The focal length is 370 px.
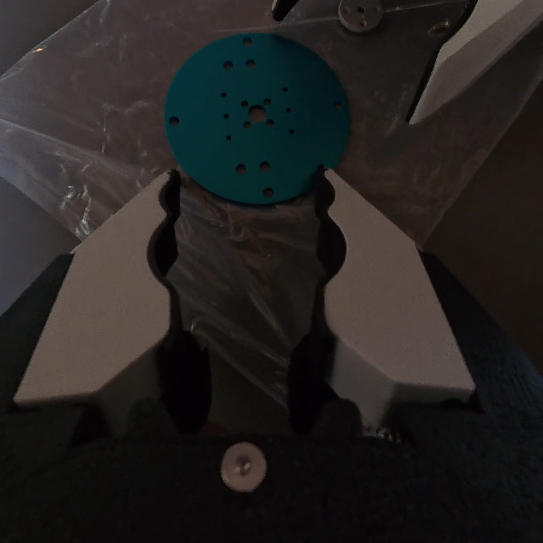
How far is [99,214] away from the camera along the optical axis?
14.5 centimetres

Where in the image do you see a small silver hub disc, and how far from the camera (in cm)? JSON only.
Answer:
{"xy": [360, 12], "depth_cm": 15.8}

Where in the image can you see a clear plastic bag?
[76,108]

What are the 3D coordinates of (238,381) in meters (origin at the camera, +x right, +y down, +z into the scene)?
(-0.013, 0.038, 0.147)

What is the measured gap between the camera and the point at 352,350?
2.90 inches

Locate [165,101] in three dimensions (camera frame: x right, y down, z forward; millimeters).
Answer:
(-46, -74, 148)

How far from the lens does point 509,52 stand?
16.5cm

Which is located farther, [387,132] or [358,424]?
[387,132]

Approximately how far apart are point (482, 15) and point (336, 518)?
0.435 ft

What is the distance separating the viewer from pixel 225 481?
54 millimetres

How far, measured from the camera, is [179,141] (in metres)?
0.148

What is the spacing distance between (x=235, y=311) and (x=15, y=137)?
11.6 centimetres

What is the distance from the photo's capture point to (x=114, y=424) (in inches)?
2.75

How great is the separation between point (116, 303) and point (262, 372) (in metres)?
0.081

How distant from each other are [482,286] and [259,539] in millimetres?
141

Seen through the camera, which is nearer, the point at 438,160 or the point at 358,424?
the point at 358,424

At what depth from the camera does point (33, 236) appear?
0.467 ft

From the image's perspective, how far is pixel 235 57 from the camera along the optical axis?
0.152m
